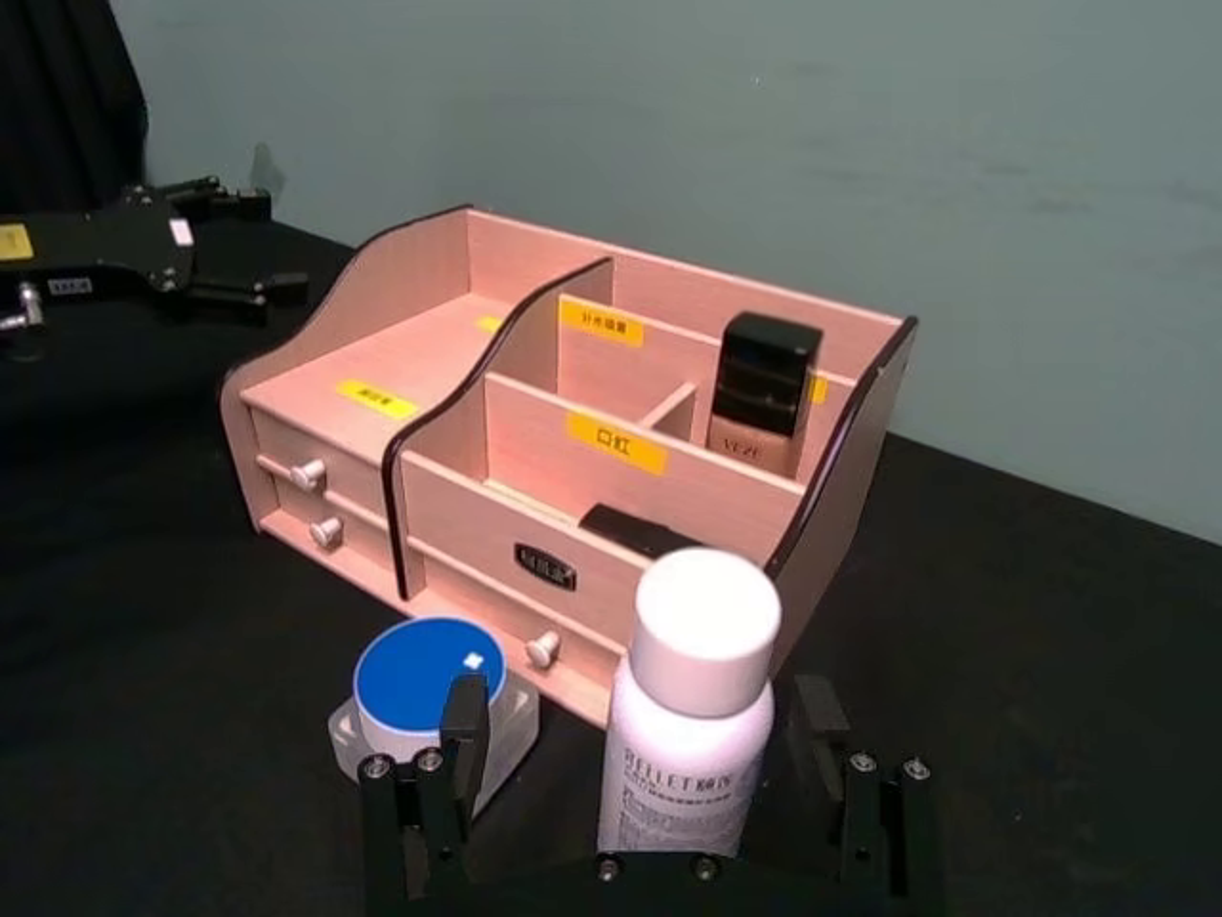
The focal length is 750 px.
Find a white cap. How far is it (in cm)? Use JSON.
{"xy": [707, 602], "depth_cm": 17.9}
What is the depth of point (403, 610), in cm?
36.4
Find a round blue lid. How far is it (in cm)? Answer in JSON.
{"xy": [409, 667], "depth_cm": 27.1}
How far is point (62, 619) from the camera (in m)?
0.352
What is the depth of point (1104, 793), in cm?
30.3
